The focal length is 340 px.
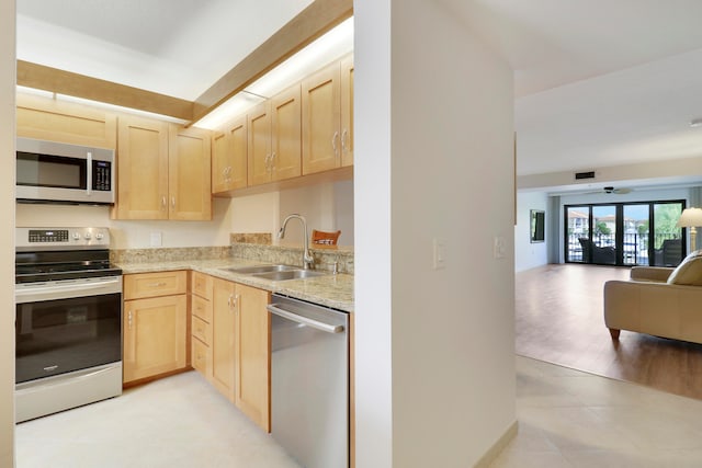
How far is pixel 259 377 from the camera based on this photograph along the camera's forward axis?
192 centimetres

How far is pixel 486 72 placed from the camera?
1.76 m

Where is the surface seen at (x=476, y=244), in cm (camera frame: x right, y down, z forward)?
(63, 6, 169)

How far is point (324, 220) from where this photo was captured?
2.94 m

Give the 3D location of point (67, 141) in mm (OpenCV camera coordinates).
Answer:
(-2171, -705, 2572)

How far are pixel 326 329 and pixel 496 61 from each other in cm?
167

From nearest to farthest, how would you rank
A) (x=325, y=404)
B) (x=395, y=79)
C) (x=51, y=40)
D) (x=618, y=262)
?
(x=395, y=79), (x=325, y=404), (x=51, y=40), (x=618, y=262)

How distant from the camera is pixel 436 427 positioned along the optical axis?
55.1 inches

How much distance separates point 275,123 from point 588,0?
1.81 m

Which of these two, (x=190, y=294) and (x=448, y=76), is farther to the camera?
(x=190, y=294)

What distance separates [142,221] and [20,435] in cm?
173

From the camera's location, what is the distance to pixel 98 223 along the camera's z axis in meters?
2.89

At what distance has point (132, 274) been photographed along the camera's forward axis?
2.56m

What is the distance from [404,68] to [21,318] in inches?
105

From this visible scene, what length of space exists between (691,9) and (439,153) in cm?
122

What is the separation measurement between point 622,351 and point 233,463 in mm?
3674

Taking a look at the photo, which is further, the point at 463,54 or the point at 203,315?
the point at 203,315

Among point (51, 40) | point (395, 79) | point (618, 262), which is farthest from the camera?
point (618, 262)

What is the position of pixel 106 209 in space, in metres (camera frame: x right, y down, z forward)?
(-2.13, -0.21, 2.94)

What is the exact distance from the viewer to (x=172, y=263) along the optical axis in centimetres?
304

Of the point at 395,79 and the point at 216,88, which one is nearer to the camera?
the point at 395,79

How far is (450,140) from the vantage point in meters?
1.50

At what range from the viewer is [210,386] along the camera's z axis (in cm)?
261
